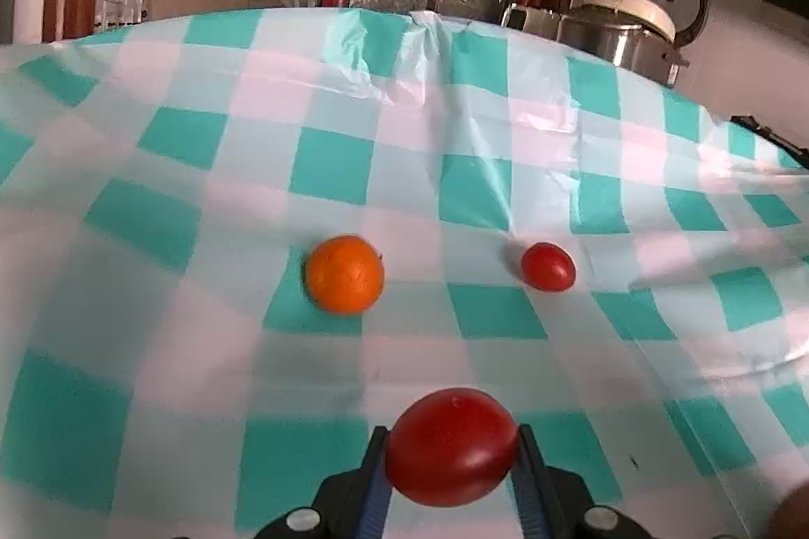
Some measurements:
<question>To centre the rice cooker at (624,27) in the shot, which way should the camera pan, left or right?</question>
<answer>right</answer>
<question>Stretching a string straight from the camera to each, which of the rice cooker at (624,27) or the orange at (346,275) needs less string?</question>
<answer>the orange</answer>
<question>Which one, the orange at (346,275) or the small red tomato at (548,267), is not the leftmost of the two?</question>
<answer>the small red tomato</answer>
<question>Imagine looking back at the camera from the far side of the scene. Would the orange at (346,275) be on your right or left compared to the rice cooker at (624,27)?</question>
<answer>right</answer>
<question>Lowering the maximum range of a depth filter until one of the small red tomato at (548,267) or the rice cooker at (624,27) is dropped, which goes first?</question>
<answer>the rice cooker</answer>
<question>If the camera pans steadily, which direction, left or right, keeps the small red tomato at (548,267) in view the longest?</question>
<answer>right</answer>
